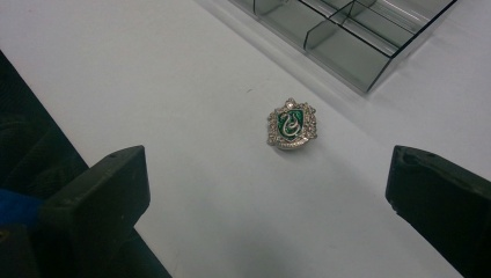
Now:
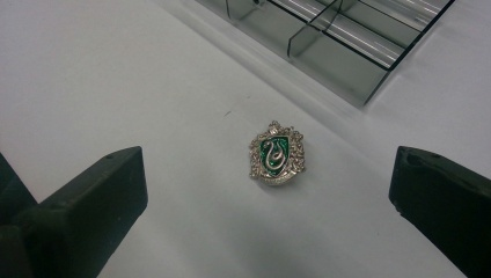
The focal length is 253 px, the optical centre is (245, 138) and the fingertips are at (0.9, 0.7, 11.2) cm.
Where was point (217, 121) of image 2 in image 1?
[239, 96]
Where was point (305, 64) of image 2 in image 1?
[318, 55]
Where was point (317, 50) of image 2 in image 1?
[330, 44]
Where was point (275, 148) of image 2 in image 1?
[291, 119]
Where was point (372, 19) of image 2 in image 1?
[377, 24]
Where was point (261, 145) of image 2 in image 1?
[278, 116]
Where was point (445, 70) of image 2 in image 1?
[435, 71]
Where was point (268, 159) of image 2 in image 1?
[284, 127]
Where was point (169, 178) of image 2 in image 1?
[195, 140]
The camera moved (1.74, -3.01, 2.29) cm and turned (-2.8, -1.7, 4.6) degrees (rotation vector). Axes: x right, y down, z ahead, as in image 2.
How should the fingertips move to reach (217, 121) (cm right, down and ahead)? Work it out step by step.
In image 1: (239, 96)
Lens distortion: small
With the camera's turn undone = (239, 96) rotated by (2.8, 1.7, -4.6) degrees = (243, 84)
Parallax in y = 84 - 121 = -37 px
Pixels from centre = 84 - 138 = -54 px
Depth = (focal length * move down - pixels from centre * move ahead) / parallax = (253 * (-3.01) - (-54) * 2.29) / (-37) = (-761.53 - (-123.66)) / (-37) = -637.87 / (-37) = 17.2 cm
Right of the camera = (x - centre x) * depth / focal length = (217 - 245) * 17.2 / 253 = -1.9 cm
Down from the camera = (y - centre y) * depth / focal length = (121 - 138) * 17.2 / 253 = -1.2 cm
Offset = (right, down, depth) - fingertips = (-1.9, -1.2, 17.2) - (0.9, 0.7, 11.2) = (-2.8, -1.9, 6.0) cm
Is that point where the fingertips would close? no
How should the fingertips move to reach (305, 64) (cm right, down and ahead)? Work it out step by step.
In image 1: (318, 55)
Lens distortion: small
With the camera's turn undone = (318, 55) rotated by (2.8, 1.7, -4.6) degrees = (320, 34)
Parallax in y = 34 - 64 = -30 px
Pixels from centre = 34 - 138 = -104 px
Depth = (focal length * move down - pixels from centre * move ahead) / parallax = (253 * (-3.01) - (-104) * 2.29) / (-30) = (-761.53 - (-238.16)) / (-30) = -523.37 / (-30) = 17.4 cm
Right of the camera = (x - centre x) * depth / focal length = (305 - 245) * 17.4 / 253 = 4.1 cm
Down from the camera = (y - centre y) * depth / focal length = (64 - 138) * 17.4 / 253 = -5.1 cm
Offset = (right, down, depth) - fingertips = (4.1, -5.1, 17.4) - (0.9, 0.7, 11.2) = (3.2, -5.8, 6.2) cm
Is that point where the fingertips would close? no
